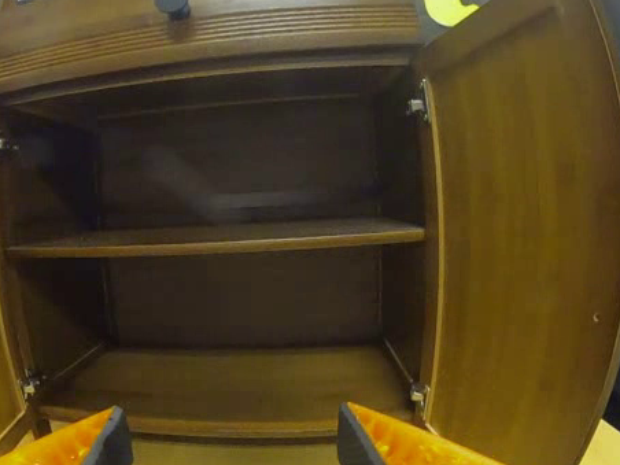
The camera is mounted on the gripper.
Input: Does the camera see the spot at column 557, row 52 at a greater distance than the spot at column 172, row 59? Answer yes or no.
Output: no
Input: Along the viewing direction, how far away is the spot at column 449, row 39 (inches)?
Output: 15.2
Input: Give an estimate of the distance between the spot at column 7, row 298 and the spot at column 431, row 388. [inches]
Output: 21.7
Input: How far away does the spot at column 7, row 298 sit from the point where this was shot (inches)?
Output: 18.1
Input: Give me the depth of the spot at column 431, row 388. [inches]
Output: 19.9
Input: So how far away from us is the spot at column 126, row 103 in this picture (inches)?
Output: 22.3
